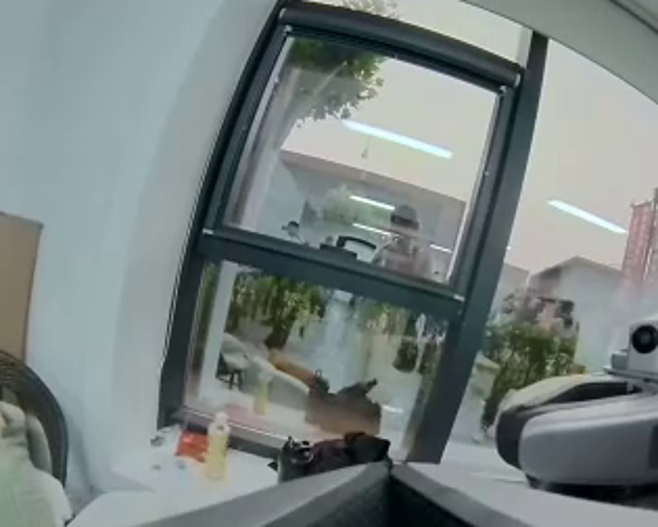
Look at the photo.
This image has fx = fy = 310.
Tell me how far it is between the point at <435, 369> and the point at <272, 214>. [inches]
About 30 in.

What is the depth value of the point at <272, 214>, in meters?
The depth is 1.04 m.

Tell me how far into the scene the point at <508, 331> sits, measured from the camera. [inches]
About 38 in.

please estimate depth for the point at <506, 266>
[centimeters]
It's about 95 cm away.

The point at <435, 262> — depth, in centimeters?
98 cm from the camera.

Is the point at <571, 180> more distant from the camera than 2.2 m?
nope

